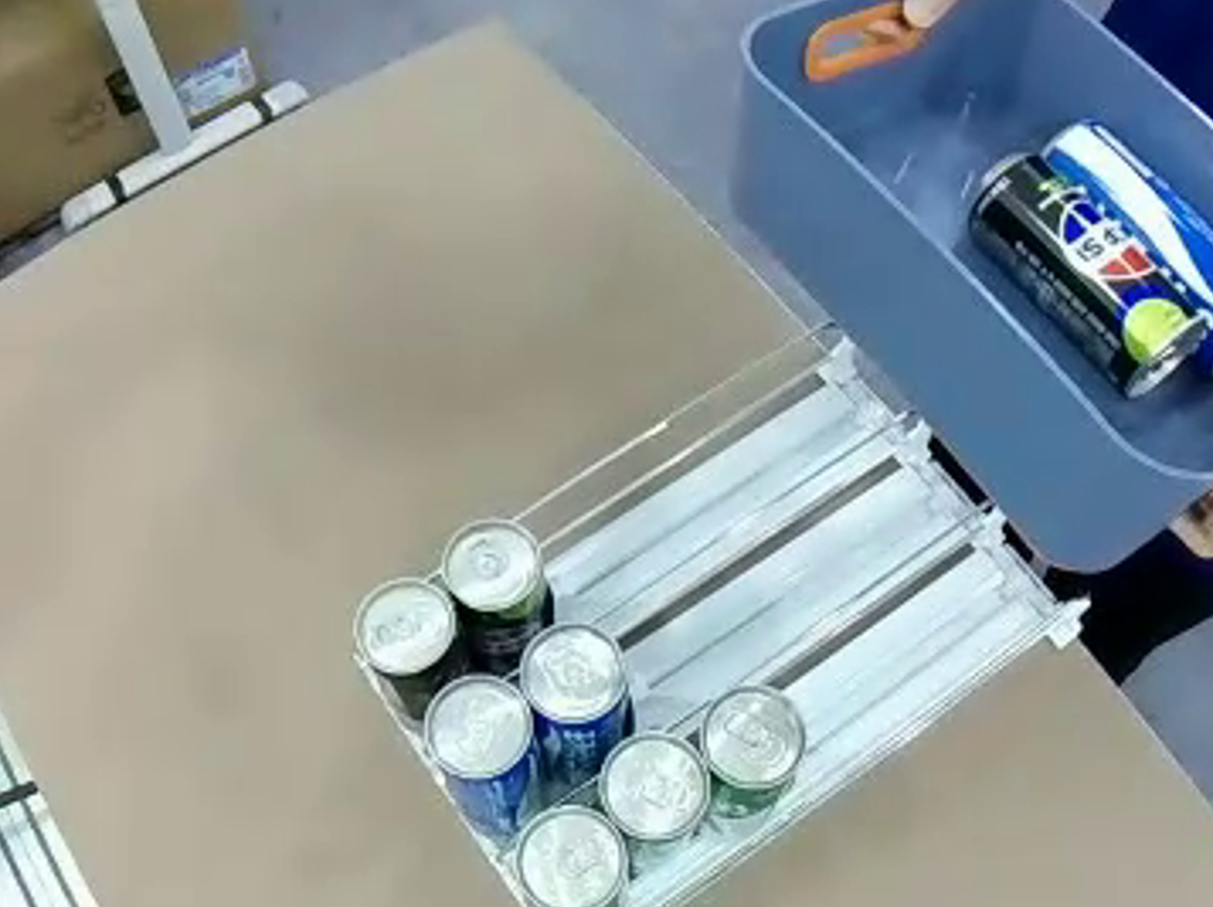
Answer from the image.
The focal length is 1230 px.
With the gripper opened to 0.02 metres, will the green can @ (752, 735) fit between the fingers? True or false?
False.
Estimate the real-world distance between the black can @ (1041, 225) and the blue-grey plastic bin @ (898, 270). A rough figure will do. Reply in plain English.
About 0.08 metres, straight-line.
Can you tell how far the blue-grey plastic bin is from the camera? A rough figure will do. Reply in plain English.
The camera is 0.48 metres from the blue-grey plastic bin.
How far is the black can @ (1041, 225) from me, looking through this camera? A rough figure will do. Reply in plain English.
I'd say 0.49 metres.
